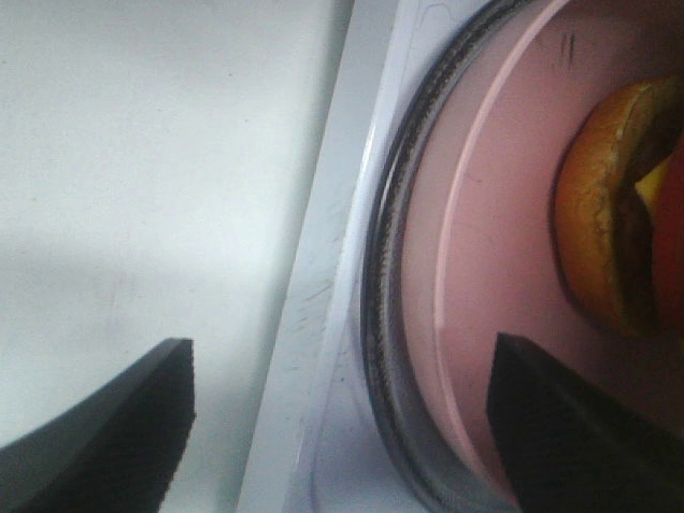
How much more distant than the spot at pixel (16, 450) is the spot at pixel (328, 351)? 9.9 centimeters
